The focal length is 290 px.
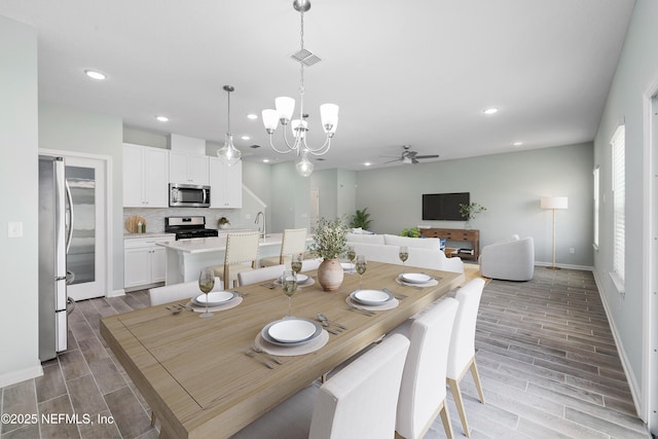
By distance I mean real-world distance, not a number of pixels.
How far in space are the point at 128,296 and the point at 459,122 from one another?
18.3 ft

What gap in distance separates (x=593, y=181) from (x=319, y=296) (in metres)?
6.78

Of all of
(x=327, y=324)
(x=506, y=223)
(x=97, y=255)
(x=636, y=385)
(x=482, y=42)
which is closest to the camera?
(x=327, y=324)

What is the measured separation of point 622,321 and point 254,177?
7339 mm

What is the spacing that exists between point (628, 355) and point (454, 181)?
5.95m

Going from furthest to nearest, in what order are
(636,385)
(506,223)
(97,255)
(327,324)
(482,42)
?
(506,223), (97,255), (482,42), (636,385), (327,324)

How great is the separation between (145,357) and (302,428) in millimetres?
626

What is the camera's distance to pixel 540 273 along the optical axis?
5.75 metres

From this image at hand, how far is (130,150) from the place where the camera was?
4.61 m

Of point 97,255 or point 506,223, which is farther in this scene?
point 506,223

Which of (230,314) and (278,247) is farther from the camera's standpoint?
(278,247)

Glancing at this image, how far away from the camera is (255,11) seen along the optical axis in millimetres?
2053

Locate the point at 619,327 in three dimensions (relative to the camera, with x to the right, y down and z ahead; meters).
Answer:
(2.63, 0.98, 2.67)

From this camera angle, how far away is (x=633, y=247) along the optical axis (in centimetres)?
205

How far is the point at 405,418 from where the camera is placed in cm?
123

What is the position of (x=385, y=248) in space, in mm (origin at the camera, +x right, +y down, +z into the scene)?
(910, 468, 4785)

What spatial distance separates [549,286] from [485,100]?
3.29m

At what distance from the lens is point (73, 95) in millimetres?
3484

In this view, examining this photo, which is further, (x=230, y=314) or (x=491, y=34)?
(x=491, y=34)

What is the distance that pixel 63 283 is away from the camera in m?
2.51

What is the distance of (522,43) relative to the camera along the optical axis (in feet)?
8.02

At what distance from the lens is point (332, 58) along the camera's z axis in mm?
2668

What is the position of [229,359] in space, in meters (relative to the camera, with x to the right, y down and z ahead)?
(-0.35, 0.49, 1.03)
